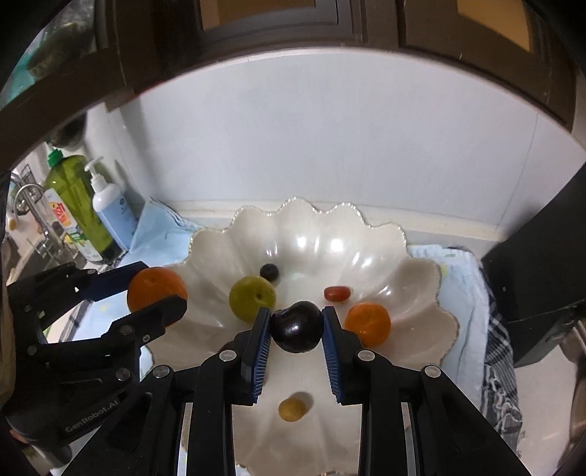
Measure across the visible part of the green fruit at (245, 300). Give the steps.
Actual size ~ 4.7 cm
Edges: (231, 310), (271, 285)
Size in the image = sqrt((271 - 231)**2 + (310 - 285)**2) = 47 px
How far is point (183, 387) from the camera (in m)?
0.064
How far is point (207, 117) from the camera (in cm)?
21.5
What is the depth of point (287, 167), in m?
0.254
